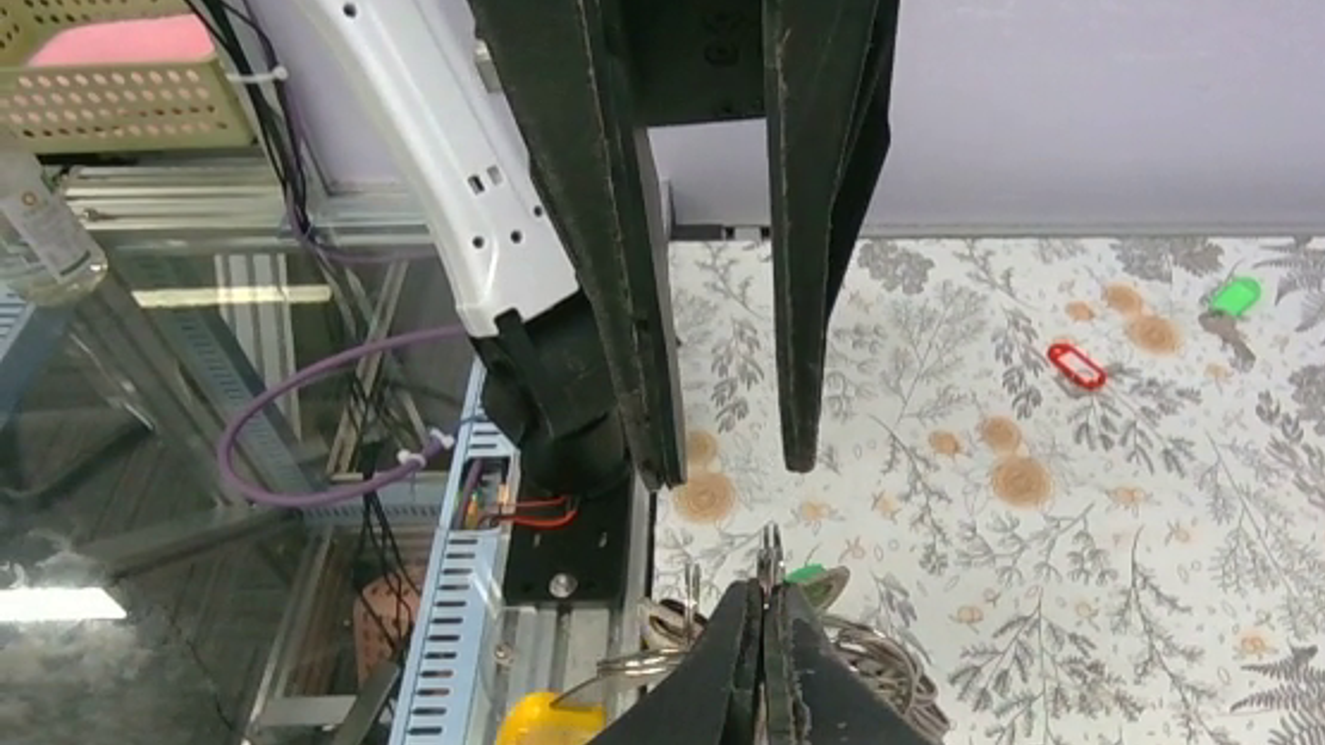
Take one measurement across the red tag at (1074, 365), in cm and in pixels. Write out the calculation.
Real size ~ 4.4 cm
Edge pixels: (1052, 347), (1100, 386)
Apparent size = sqrt((1100 - 1052)**2 + (386 - 347)**2) = 62 px
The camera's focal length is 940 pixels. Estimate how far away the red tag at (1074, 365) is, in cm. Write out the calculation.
Depth = focal length * real size / apparent size = 940 * 4.4 / 62 = 66.7 cm
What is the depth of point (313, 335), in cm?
69.6
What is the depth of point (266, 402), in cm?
61.1
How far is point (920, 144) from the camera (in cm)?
76.2
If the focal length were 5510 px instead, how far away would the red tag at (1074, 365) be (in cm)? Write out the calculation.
Depth = focal length * real size / apparent size = 5510 * 4.4 / 62 = 391.0 cm
